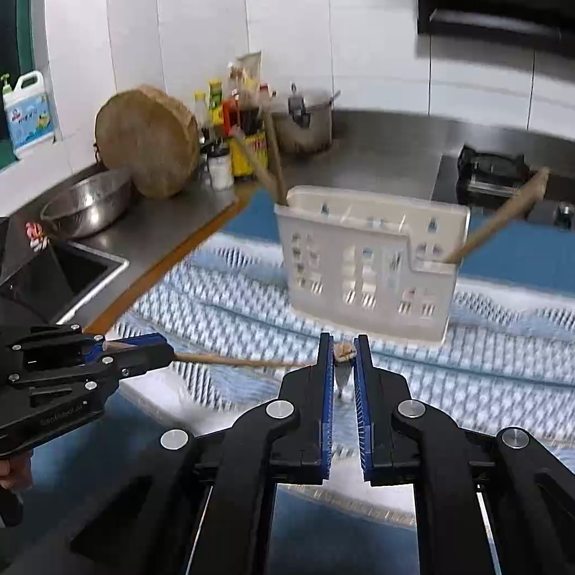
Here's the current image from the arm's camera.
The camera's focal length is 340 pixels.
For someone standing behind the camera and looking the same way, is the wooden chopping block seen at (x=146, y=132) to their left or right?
left

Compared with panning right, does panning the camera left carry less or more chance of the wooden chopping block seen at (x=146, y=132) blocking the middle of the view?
more

